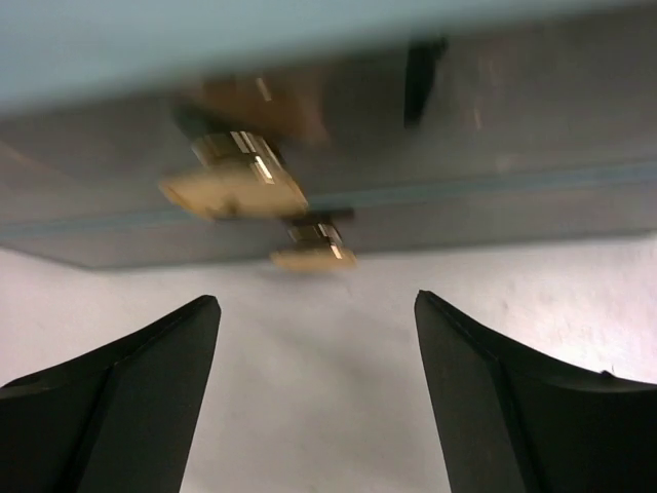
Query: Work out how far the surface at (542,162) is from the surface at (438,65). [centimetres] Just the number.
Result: 6.2
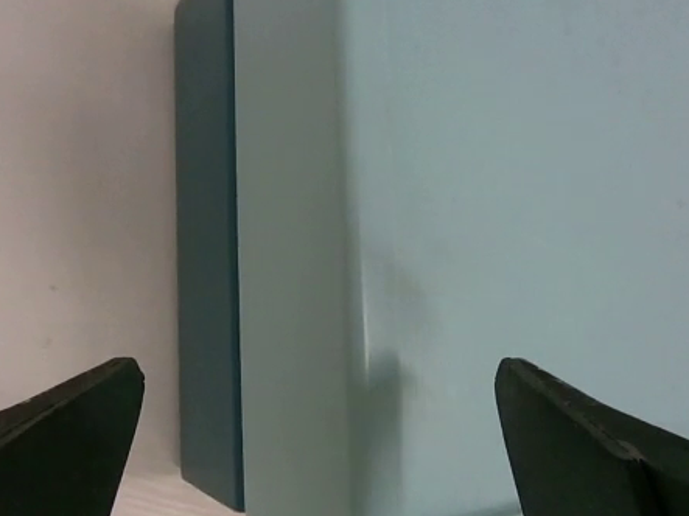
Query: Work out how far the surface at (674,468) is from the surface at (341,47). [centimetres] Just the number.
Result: 13.6
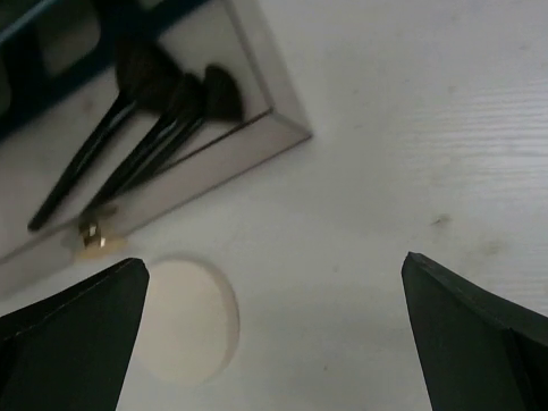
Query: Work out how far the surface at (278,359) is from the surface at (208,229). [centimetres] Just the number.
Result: 10.0
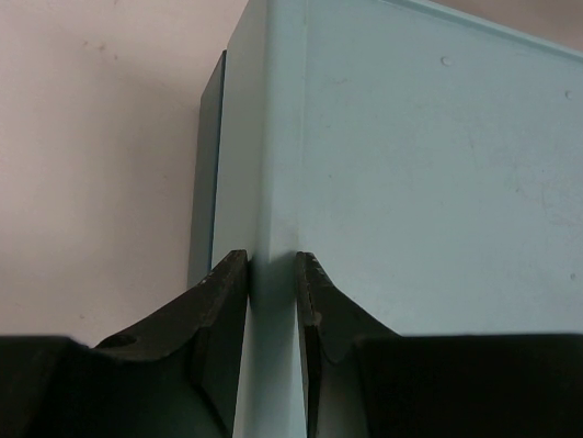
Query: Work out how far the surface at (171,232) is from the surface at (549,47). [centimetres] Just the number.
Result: 24.9
